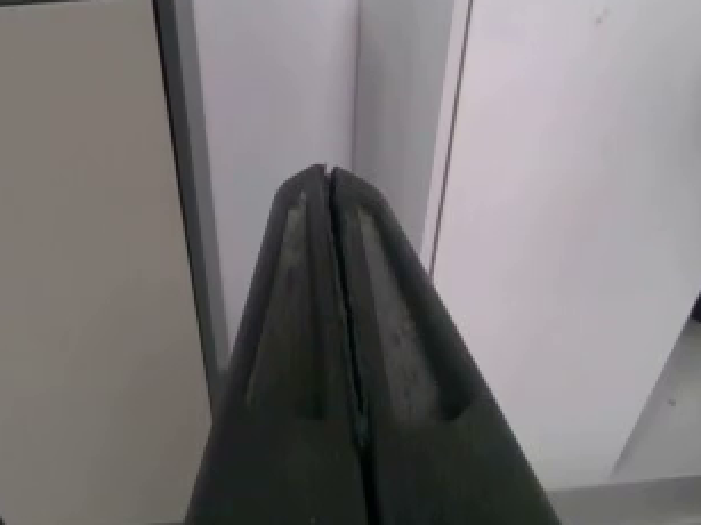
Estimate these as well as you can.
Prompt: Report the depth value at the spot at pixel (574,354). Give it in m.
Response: 0.633 m.

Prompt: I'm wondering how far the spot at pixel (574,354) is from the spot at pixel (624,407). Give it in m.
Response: 0.105 m.

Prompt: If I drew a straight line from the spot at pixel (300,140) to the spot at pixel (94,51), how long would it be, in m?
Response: 0.366 m.

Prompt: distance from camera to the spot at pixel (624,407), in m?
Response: 0.699 m.

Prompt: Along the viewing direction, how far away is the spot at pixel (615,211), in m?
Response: 0.529 m.

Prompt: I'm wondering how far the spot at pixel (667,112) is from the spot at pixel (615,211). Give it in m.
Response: 0.078 m.

